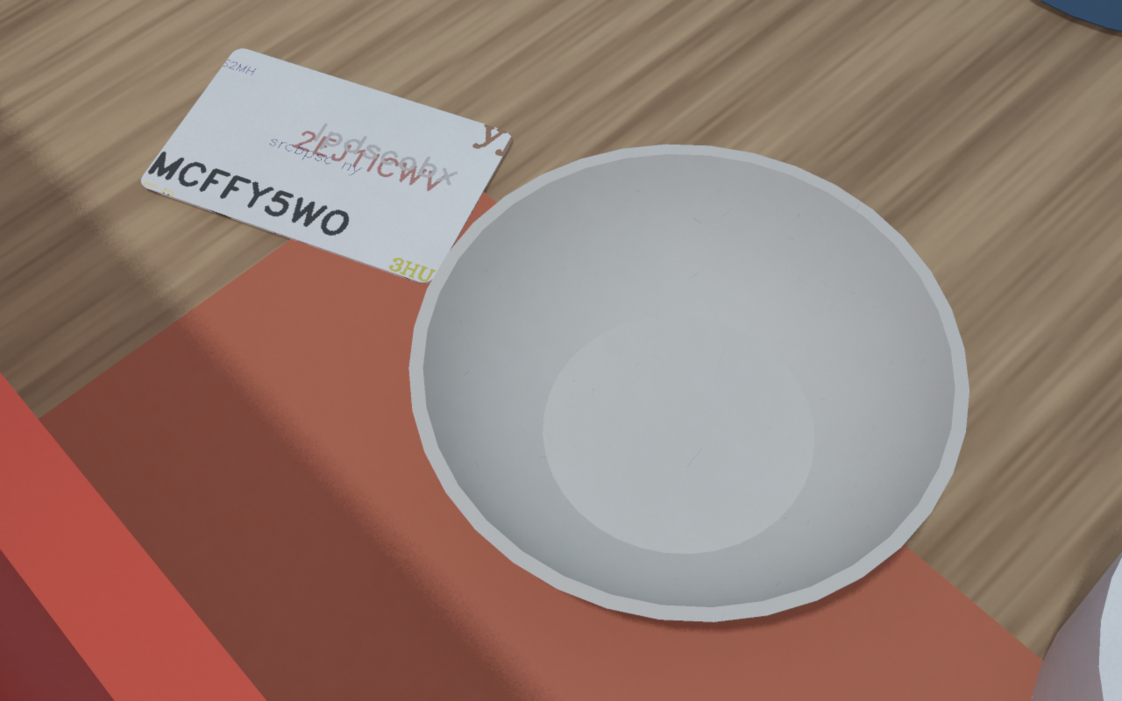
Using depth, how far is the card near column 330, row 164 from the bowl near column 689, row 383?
116 mm.

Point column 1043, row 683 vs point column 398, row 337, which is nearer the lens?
Point column 1043, row 683.

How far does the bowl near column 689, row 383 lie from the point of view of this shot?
340 mm.

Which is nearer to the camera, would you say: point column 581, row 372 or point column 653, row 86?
Point column 581, row 372.

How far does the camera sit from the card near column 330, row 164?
381 mm.

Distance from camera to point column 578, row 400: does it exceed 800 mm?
No.

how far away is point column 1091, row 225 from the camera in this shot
372 mm.

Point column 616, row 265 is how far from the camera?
347 mm.

